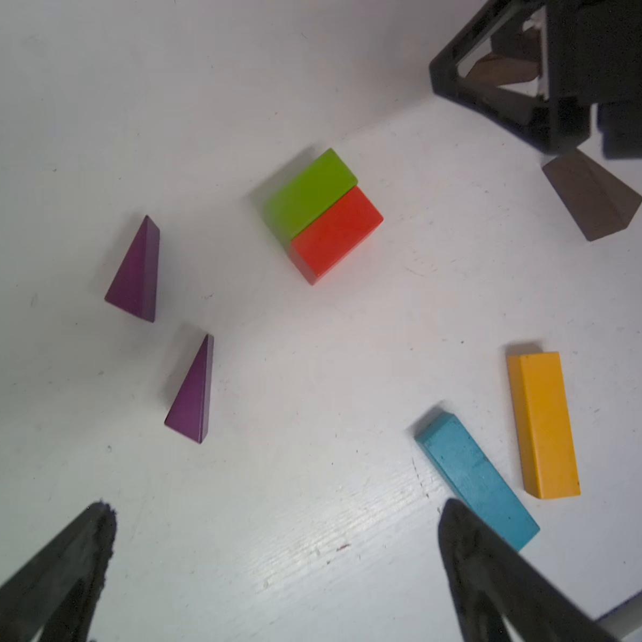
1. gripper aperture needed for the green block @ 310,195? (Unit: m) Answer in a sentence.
The width of the green block @ 310,195 is 0.028 metres.
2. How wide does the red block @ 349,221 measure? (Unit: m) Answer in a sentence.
From the image, the width of the red block @ 349,221 is estimated at 0.029 metres.
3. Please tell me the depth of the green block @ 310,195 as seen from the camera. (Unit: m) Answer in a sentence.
The camera is separated from the green block @ 310,195 by 0.239 metres.
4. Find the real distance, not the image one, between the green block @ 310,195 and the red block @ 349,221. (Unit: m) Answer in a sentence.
A straight line from the green block @ 310,195 to the red block @ 349,221 would be 0.031 metres long.
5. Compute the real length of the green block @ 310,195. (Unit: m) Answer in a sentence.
The real-world length of the green block @ 310,195 comes to approximately 0.064 metres.
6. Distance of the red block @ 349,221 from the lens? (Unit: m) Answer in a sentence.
Along the camera's viewing axis, the red block @ 349,221 is 0.238 metres out.
